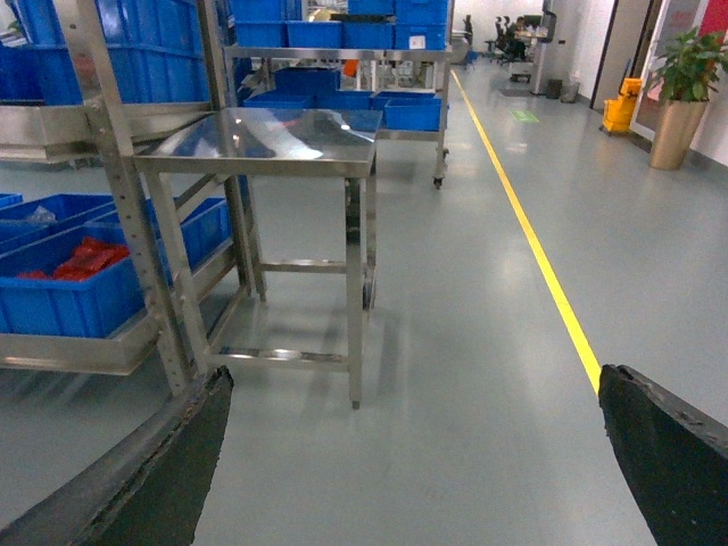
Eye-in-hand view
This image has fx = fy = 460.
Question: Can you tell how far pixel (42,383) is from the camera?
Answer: 150.1 cm

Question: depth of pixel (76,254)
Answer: 144.3 cm

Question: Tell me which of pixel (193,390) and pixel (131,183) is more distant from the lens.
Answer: pixel (131,183)

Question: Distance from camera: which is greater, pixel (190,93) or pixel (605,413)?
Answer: pixel (190,93)

